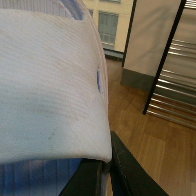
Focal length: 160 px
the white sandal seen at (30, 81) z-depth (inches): 2.4
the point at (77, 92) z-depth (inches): 2.8
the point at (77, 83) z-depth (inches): 2.8
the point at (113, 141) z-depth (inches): 3.1
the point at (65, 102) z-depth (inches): 2.6
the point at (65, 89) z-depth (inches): 2.6
